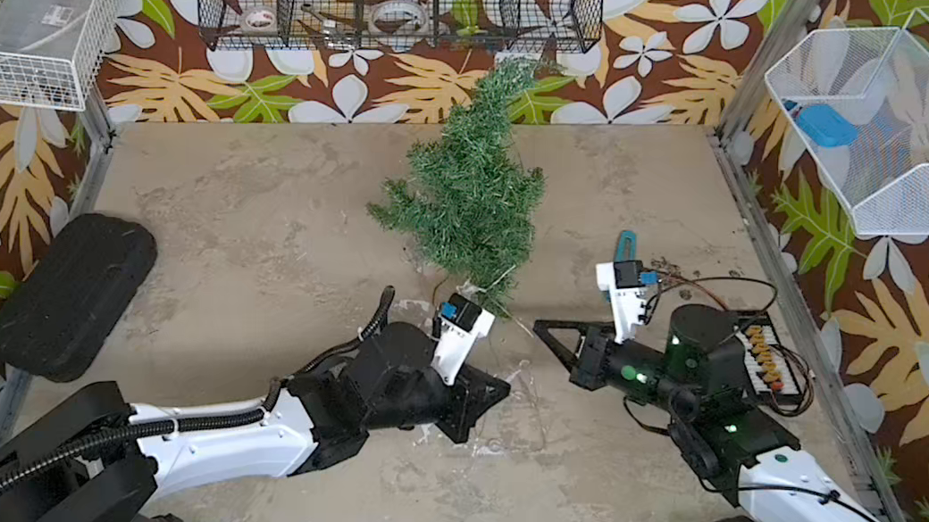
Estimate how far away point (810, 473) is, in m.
0.560
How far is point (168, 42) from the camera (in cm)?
111.5
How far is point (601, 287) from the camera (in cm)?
74.4
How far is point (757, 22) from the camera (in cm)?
109.0
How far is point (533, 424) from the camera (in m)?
0.889
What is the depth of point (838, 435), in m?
0.902
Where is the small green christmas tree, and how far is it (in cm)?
(467, 199), 79.0 cm
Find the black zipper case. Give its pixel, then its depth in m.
(81, 278), 0.956 m
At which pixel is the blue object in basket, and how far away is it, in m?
(829, 127), 0.874 m
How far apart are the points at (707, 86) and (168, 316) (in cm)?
102.0
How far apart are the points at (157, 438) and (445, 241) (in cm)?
42.9
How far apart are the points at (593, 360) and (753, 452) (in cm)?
16.9
